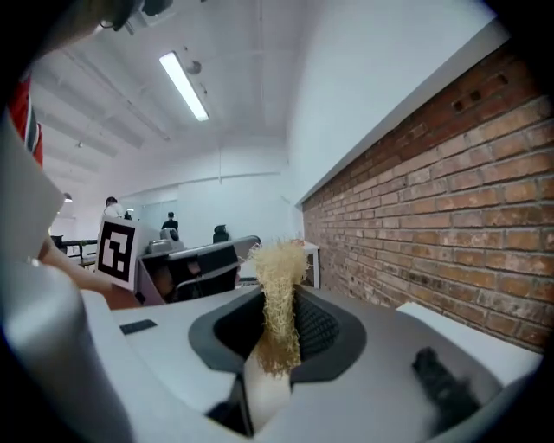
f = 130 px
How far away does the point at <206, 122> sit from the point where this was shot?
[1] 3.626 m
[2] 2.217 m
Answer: [2]
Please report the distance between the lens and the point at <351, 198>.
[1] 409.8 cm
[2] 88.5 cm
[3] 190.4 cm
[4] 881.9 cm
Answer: [2]
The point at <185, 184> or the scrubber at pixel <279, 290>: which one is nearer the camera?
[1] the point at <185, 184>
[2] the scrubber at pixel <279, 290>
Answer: [2]
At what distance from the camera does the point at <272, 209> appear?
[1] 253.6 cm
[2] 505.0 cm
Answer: [1]
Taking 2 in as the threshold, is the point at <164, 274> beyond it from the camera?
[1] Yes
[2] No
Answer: [1]
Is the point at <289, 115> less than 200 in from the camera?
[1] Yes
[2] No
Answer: [1]
